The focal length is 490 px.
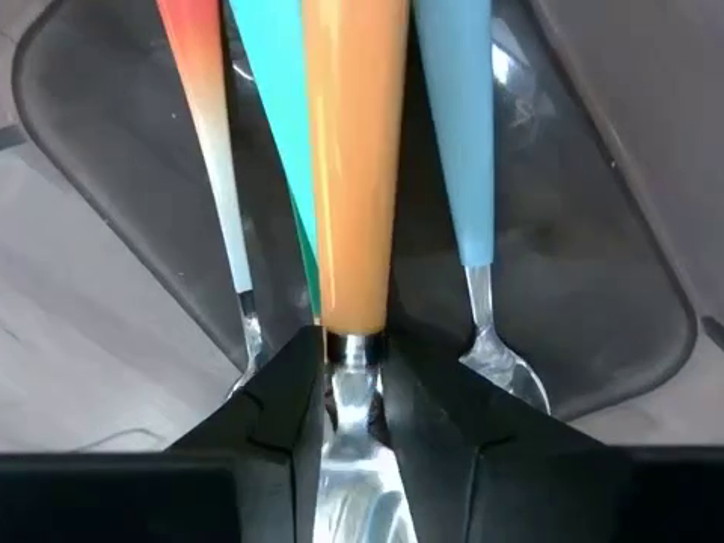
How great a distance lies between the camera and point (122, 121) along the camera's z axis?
0.13 m

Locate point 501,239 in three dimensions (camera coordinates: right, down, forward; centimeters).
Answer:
(3.6, -0.9, 13.4)

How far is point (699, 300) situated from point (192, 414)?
0.522ft

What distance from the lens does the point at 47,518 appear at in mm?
33

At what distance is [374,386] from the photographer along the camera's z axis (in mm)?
98

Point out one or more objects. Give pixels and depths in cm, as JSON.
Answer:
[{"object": "dark bin", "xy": [590, 347], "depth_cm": 14.7}, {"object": "orange-handled utensil", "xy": [353, 151], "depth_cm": 7.3}]

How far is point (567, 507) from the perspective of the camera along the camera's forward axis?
44 millimetres

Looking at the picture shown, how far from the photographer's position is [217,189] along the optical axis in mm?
129

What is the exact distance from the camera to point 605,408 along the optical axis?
15.7cm

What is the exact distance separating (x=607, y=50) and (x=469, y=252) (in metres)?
0.05

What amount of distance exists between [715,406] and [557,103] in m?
0.10

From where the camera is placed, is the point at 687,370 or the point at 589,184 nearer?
the point at 589,184

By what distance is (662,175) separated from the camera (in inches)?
4.94

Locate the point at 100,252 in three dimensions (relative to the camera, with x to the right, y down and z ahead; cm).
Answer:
(-8.1, -0.6, 14.4)

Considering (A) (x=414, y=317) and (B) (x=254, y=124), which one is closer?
(B) (x=254, y=124)

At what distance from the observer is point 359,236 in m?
0.08

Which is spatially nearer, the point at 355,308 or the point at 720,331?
the point at 355,308

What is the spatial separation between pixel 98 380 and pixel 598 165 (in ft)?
0.56
